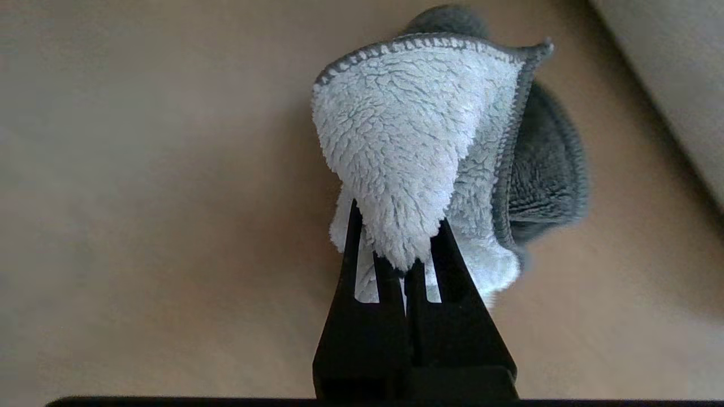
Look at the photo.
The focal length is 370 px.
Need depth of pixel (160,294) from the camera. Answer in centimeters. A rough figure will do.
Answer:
16 centimeters
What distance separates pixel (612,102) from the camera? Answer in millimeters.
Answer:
253 millimeters
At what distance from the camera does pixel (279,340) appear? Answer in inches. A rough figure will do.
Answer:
7 inches
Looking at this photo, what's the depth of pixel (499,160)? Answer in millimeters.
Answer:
140 millimeters
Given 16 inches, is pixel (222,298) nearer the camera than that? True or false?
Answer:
True
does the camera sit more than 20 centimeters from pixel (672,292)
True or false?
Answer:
True
